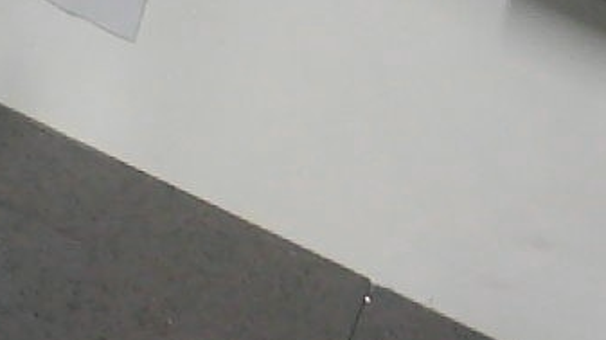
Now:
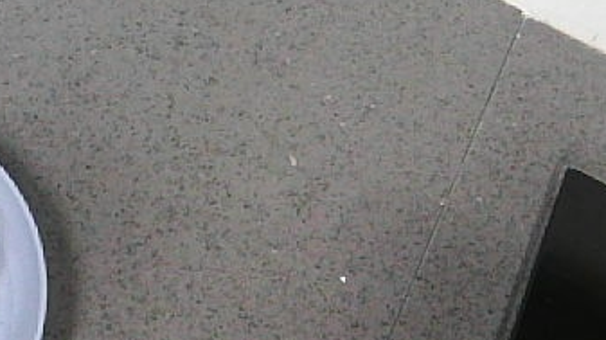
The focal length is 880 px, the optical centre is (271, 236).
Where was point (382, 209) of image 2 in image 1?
out of view
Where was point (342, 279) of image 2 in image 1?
out of view
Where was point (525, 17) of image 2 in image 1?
[373, 283]
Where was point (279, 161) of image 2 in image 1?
out of view
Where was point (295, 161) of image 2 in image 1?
out of view
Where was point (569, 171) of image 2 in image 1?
out of view
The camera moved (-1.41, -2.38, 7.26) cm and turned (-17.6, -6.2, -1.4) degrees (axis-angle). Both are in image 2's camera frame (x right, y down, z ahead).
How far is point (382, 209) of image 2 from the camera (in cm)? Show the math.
Same point in image 1: out of view, so can't triangulate
Depth ≈ 50.4 cm
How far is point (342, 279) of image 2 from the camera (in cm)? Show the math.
Same point in image 1: out of view, so can't triangulate
Depth ≈ 47.9 cm
